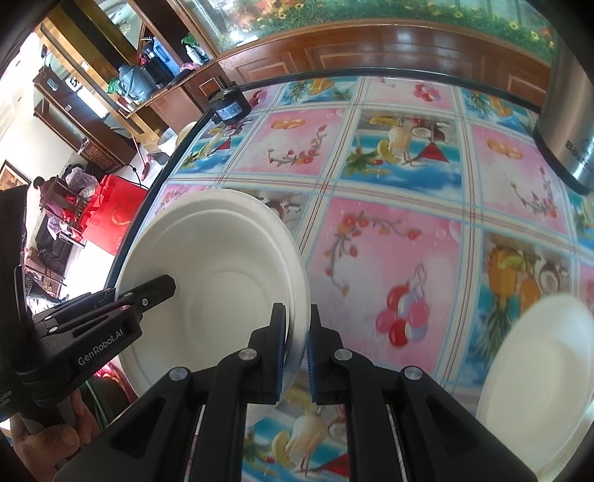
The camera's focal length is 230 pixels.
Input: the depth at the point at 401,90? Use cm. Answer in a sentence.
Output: Looking through the camera, the point at 401,90 is about 23.6 cm away.
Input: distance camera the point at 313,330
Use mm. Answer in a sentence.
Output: The point at 313,330 is at a depth of 93 mm.
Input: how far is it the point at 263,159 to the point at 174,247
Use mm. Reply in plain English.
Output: Straight-line distance, the point at 263,159 to the point at 174,247: 163 mm.
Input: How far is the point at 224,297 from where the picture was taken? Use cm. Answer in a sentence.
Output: The camera is separated from the point at 224,297 by 16.2 cm.
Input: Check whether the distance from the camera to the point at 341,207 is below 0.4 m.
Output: yes
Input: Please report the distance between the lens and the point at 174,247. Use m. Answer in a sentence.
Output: The estimated depth of the point at 174,247 from the camera is 0.155 m.
